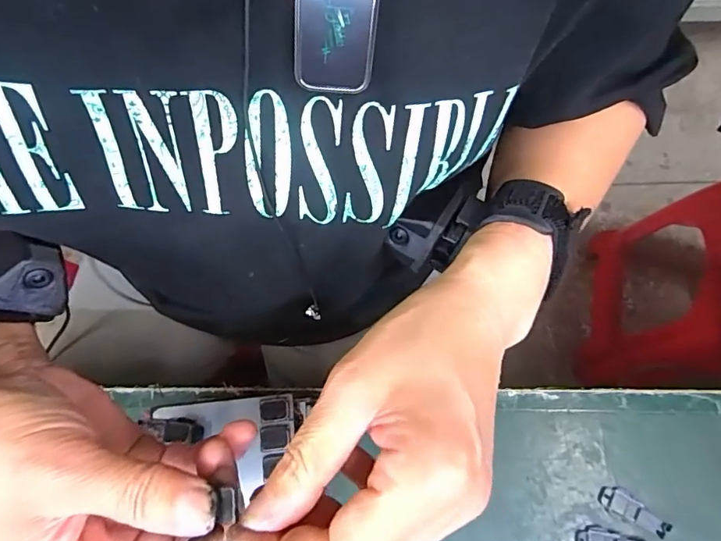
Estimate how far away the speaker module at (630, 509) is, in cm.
28.6
